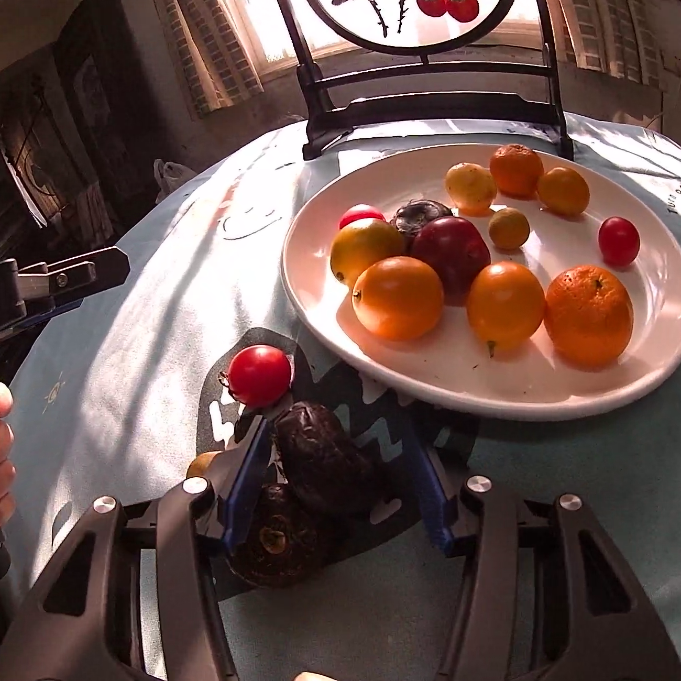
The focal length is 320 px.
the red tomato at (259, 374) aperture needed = 0.033 metres.
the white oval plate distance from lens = 0.135 metres.
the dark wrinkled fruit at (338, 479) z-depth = 0.092 metres.
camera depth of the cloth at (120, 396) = 0.195 metres.
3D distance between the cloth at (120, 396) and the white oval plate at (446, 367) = 0.217 metres.
